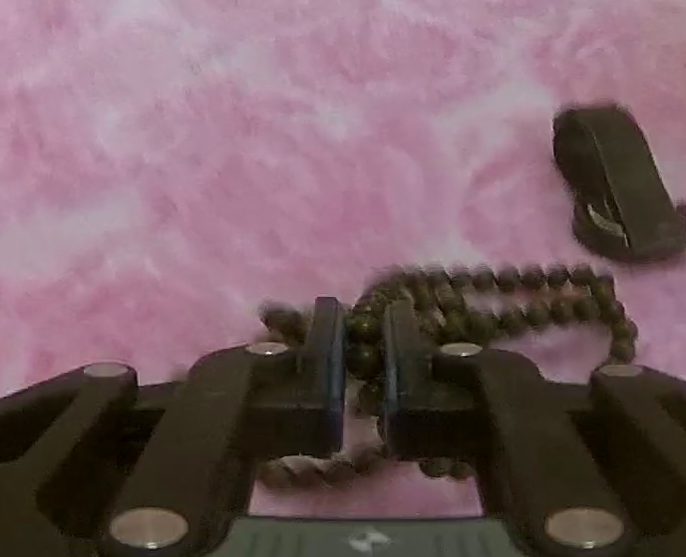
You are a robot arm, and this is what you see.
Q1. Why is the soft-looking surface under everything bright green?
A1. It's actually pink and white.

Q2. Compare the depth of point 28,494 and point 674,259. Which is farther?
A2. Point 674,259

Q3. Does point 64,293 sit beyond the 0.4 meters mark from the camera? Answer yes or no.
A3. No

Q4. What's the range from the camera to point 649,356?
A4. 0.217 meters

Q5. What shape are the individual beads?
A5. Round, like little balls.

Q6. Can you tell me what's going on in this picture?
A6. A dark two-fingered gripper is closing on a string of dark brown beads lying on a mottled pink surface, with a black looped object off to the right.

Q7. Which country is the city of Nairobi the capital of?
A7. Nairobi is the capital of Kenya.

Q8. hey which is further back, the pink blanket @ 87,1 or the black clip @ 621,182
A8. The pink blanket

